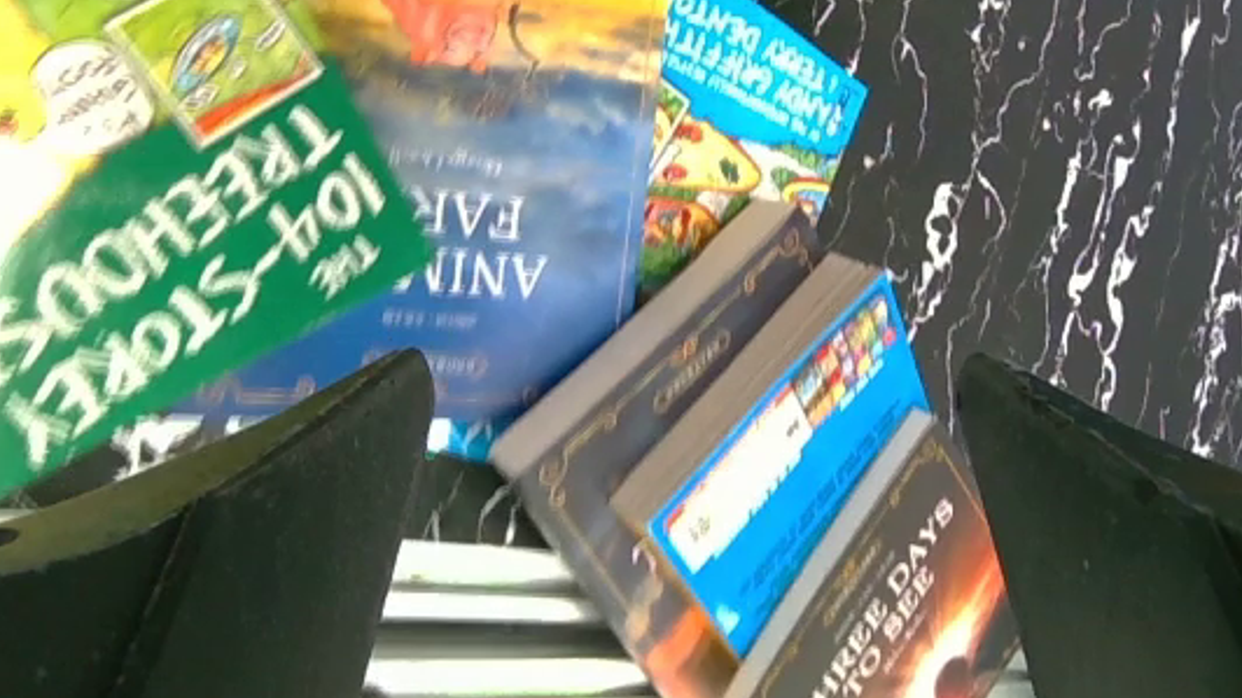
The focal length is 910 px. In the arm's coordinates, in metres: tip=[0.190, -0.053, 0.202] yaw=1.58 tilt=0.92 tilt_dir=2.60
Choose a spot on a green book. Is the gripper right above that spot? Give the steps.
Green book: at (127, 136)
Spot straight below the gripper: (420, 249)
Error right in the picture ≈ -0.073 m
Error up in the picture ≈ 0.034 m
Picture right, in the arm's axes = (cos(yaw), sin(yaw)) = (cos(1.58), sin(1.58)) = (-0.009, 1.000)
Picture up, in the arm's axes = (-sin(yaw), cos(yaw)) = (-1.000, -0.009)
Move = error right * picture right + error up * picture up = -0.073 * (-0.009, 1.000) + 0.034 * (-1.000, -0.009) = (-0.033, -0.073) m
Target = tip + move = (0.190, -0.053) + (-0.033, -0.073) = (0.157, -0.126) m
Distance to move = sqrt((-0.033)^2 + (-0.073)^2) = 0.080 m
Lined up (within 0.02 m)? 0.080 >= 0.02, so no
